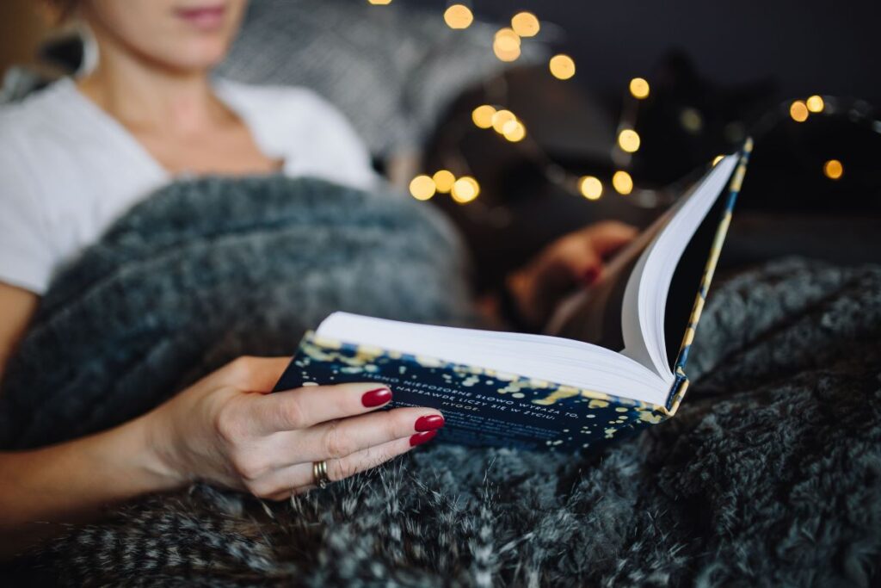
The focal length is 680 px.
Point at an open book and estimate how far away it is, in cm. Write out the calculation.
Pixel: (561, 366)
Edge pixels: (276, 387), (705, 292)
Span in pixels = √((705 − 276)² + (387 − 292)²) = 439 px
True span ≈ 22.0 cm
Distance from the camera = focal length × true span ÷ span in pixels = 680 × 22.0 ÷ 439 = 34.1 cm
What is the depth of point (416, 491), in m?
0.372
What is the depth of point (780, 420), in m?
0.366
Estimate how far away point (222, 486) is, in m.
0.406
